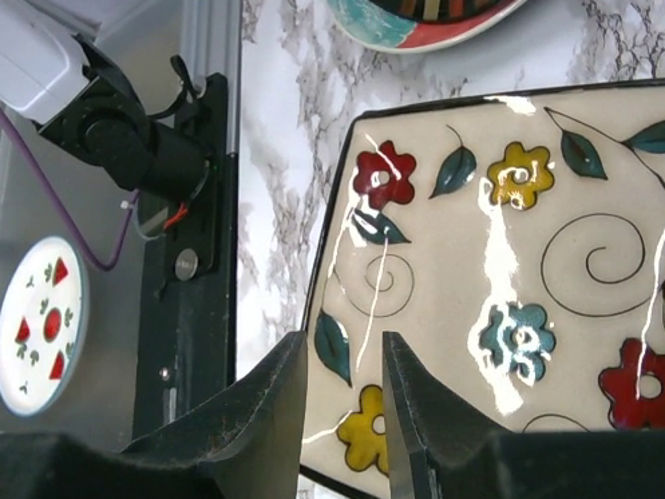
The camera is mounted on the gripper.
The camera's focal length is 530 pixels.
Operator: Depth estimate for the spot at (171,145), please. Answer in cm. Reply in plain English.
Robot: 46.3 cm, roughly.
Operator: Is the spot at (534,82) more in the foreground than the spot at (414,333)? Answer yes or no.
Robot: no
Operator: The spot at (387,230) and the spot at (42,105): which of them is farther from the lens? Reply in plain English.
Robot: It would be the spot at (42,105).
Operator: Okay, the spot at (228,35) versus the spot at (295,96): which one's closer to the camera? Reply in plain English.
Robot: The spot at (295,96) sits closer.
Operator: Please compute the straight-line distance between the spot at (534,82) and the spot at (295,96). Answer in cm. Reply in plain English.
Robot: Around 20.9 cm, point to point.
